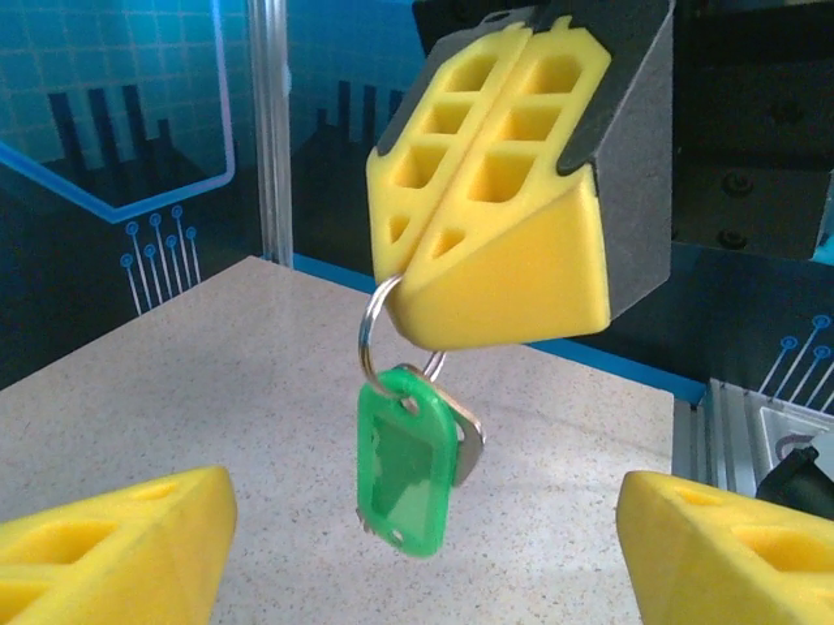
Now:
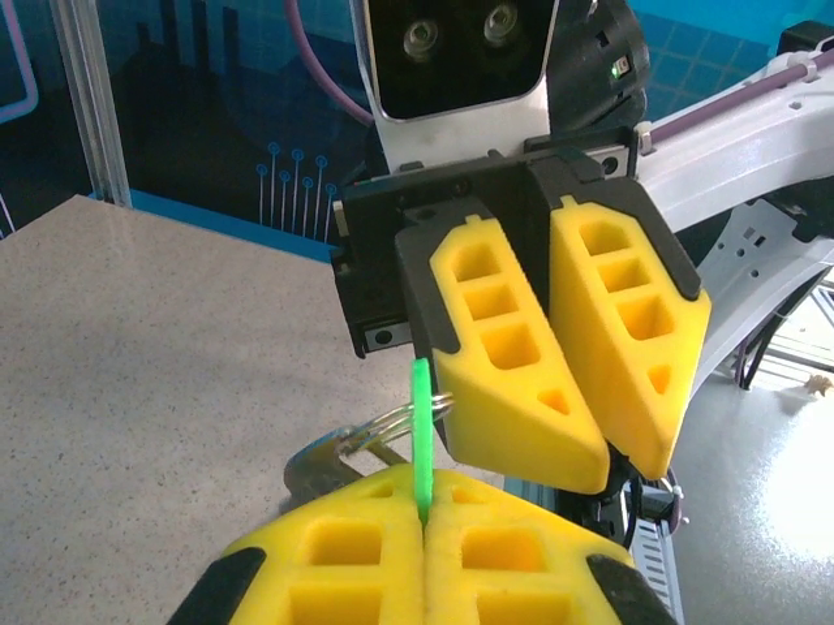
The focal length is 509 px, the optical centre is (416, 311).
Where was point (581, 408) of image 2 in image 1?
moved
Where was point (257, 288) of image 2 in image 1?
[399, 343]
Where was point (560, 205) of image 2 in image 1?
moved
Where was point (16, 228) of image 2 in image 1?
[201, 280]
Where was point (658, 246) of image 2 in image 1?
moved
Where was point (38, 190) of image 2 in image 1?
[222, 250]
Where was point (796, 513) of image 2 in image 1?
out of view
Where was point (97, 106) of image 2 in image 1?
[276, 180]
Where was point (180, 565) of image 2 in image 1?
[305, 608]
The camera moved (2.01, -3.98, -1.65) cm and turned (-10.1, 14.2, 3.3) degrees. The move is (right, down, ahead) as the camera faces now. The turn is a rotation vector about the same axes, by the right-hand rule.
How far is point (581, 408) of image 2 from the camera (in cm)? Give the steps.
Match in image 1: it moved, so can't triangulate
Depth by eye ≈ 9.6 cm
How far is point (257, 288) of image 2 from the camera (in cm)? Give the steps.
Match in image 1: (399, 343)
Lens distortion: small
Corrected for the turn = (399, 343) rotated by (10.1, -14.2, -3.3) degrees = (268, 257)
Parallax in y = 257 - 288 = -31 px
Pixels from centre = 257 - 311 = -54 px
Depth = (focal length × move down - pixels from centre × move ahead) / parallax = (509 × (-3.98) - (-54) × (-1.65)) / (-31) = (-2025.82 - 89.1) / (-31) = -2114.92 / (-31) = 68.2 cm
